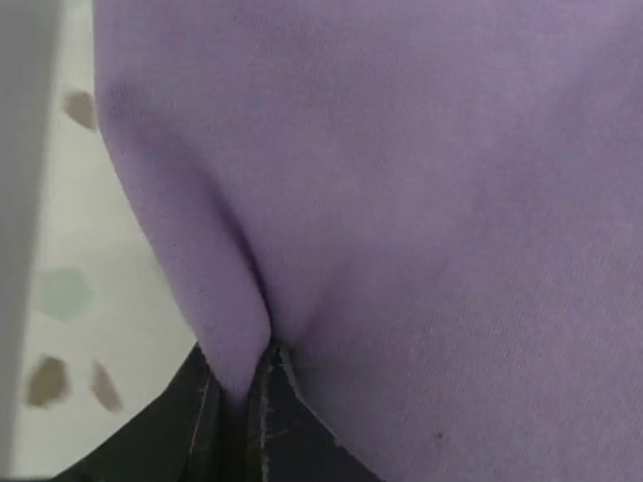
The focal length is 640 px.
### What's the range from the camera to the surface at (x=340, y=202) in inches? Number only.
5.5

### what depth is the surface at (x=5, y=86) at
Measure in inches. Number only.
6.5

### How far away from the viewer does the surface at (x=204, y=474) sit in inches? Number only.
3.1

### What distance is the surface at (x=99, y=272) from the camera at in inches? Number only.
6.5

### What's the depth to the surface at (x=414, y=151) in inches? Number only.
5.4

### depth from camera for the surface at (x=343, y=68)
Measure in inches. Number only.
5.4

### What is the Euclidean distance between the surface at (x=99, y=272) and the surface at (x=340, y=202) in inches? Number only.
2.8

